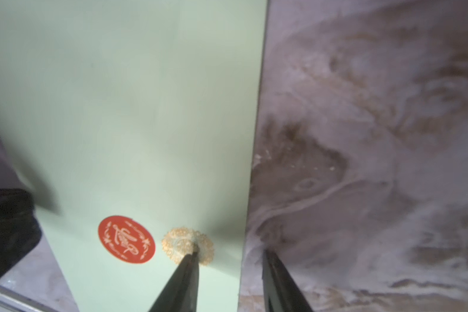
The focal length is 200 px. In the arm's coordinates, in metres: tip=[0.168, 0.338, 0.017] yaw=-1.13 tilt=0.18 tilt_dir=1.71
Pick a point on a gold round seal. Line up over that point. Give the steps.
Gold round seal: at (182, 240)
Going straight down, the gripper lands at: (232, 260)
Gap right in the picture ≈ -0.025 m
Gap up in the picture ≈ 0.008 m
Picture right, in the arm's axes = (cos(yaw), sin(yaw)) = (cos(-1.13), sin(-1.13)) = (0.427, -0.904)
Picture up, in the arm's axes = (-sin(yaw), cos(yaw)) = (0.904, 0.427)
Move = gap right · picture right + gap up · picture up = -0.025 · (0.427, -0.904) + 0.008 · (0.904, 0.427) = (-0.003, 0.026) m
New position = tip + move = (0.168, 0.338) + (-0.003, 0.026) = (0.165, 0.364) m
Length of the move = √((-0.003)² + 0.026²) = 0.026 m
Already lined up (within 0.02 m)? 0.026 ≥ 0.02, so no
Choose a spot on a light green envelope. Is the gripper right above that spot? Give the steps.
Light green envelope: at (115, 65)
Going straight down, the gripper lands at: (232, 260)
Gap right in the picture ≈ -0.040 m
Gap up in the picture ≈ 0.082 m
Picture right, in the arm's axes = (cos(yaw), sin(yaw)) = (cos(-1.13), sin(-1.13)) = (0.427, -0.904)
Picture up, in the arm's axes = (-sin(yaw), cos(yaw)) = (0.904, 0.427)
Move = gap right · picture right + gap up · picture up = -0.040 · (0.427, -0.904) + 0.082 · (0.904, 0.427) = (0.057, 0.071) m
New position = tip + move = (0.168, 0.338) + (0.057, 0.071) = (0.225, 0.409) m
Length of the move = √(0.057² + 0.071²) = 0.091 m
Lined up (within 0.02 m)? 0.091 ≥ 0.02, so no
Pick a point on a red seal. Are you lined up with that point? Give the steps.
Red seal: at (127, 239)
Going straight down, the gripper lands at: (232, 260)
Gap right in the picture ≈ -0.054 m
Gap up in the picture ≈ 0.005 m
Picture right, in the arm's axes = (cos(yaw), sin(yaw)) = (cos(-1.13), sin(-1.13)) = (0.427, -0.904)
Picture up, in the arm's axes = (-sin(yaw), cos(yaw)) = (0.904, 0.427)
Move = gap right · picture right + gap up · picture up = -0.054 · (0.427, -0.904) + 0.005 · (0.904, 0.427) = (-0.019, 0.051) m
New position = tip + move = (0.168, 0.338) + (-0.019, 0.051) = (0.149, 0.389) m
Length of the move = √((-0.019)² + 0.051²) = 0.054 m
Lined up (within 0.02 m)? 0.054 ≥ 0.02, so no
